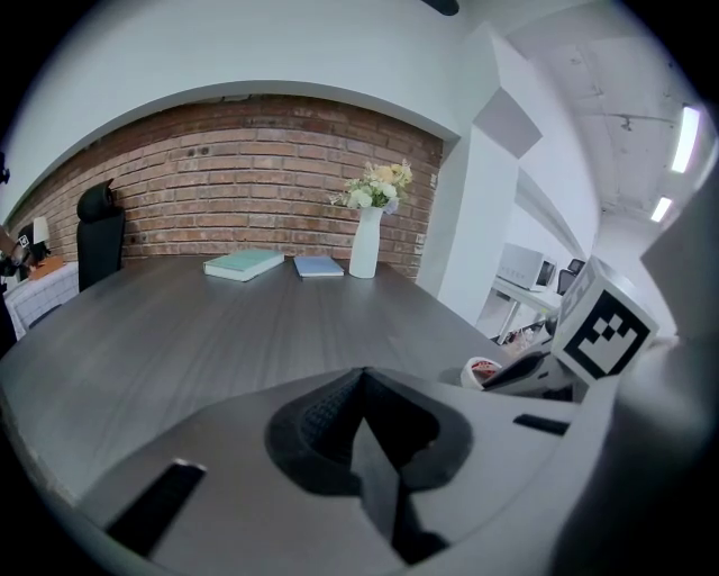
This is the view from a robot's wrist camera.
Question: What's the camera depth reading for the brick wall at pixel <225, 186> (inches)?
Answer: approximately 19 in

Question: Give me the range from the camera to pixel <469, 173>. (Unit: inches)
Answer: approximately 21 in

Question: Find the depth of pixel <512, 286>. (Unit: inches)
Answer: approximately 33 in

